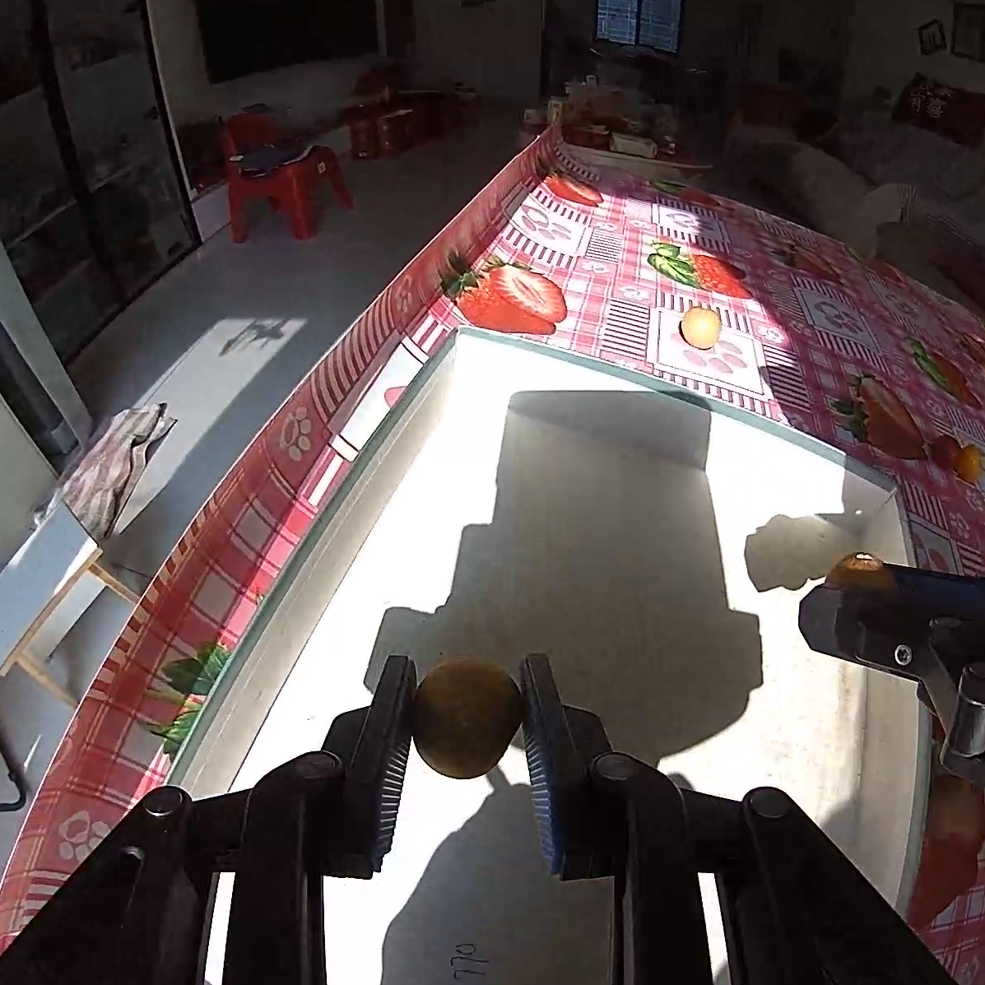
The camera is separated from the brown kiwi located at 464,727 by 10 cm.
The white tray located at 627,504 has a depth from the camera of 19 cm.
